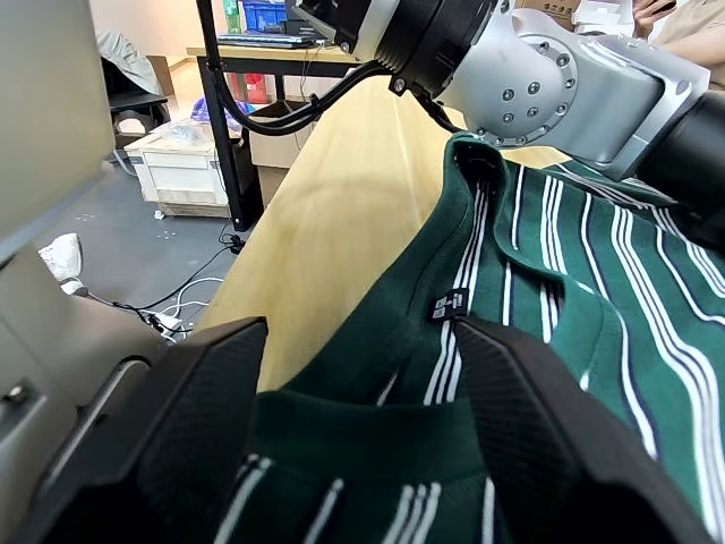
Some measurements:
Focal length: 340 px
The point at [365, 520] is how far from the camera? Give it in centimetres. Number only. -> 9.0
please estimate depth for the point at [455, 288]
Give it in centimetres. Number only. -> 15.4
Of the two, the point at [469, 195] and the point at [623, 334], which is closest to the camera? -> point at [623, 334]
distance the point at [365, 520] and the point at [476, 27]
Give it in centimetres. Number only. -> 19.5
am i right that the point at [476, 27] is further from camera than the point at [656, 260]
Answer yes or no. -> No
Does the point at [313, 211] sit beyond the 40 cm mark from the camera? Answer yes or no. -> No
